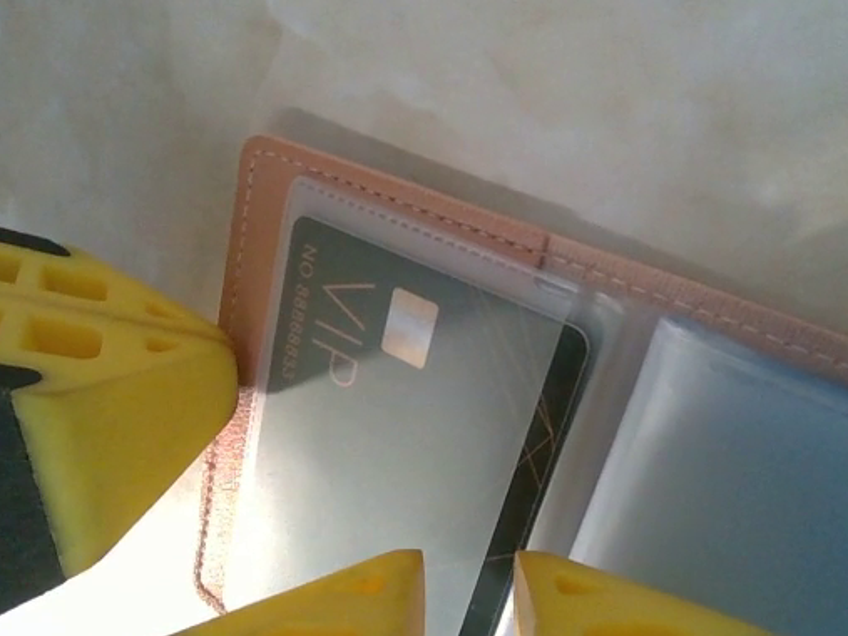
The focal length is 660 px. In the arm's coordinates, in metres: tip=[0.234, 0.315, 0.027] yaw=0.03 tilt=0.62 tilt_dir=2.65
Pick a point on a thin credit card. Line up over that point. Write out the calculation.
Thin credit card: at (420, 395)
Where the gripper would land: (498, 560)
Offset right in the image ~ -0.013 m
Offset up in the image ~ 0.024 m
Image right, in the arm's axes = (cos(yaw), sin(yaw)) = (cos(0.03), sin(0.03)) = (1.000, 0.030)
Image up, in the arm's axes = (-sin(yaw), cos(yaw)) = (-0.030, 1.000)
Move = offset right * image right + offset up * image up = -0.013 * (1.000, 0.030) + 0.024 * (-0.030, 1.000) = (-0.014, 0.024) m
Goal = tip + move = (0.234, 0.315) + (-0.014, 0.024) = (0.220, 0.339) m
Distance to move = sqrt((-0.014)**2 + 0.024**2) = 0.028 m
Lined up already (within 0.02 m)? 0.028 >= 0.02, so no
